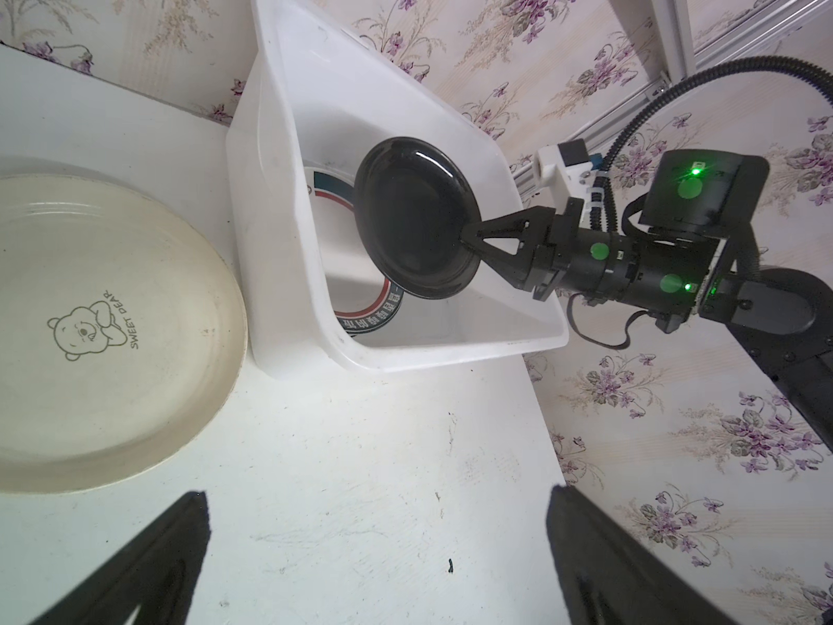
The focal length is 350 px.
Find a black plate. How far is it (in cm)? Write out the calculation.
Position in the image: (414, 198)
Endpoints: (417, 139), (417, 296)
Apparent size = 296 − 139 = 157 px
Real size ≈ 15.1 cm
Distance from the camera = focal length × real size ÷ apparent size = 350 × 15.1 ÷ 157 = 33.7 cm
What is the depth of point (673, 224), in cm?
28.6
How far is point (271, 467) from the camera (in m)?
0.297
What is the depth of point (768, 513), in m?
0.537
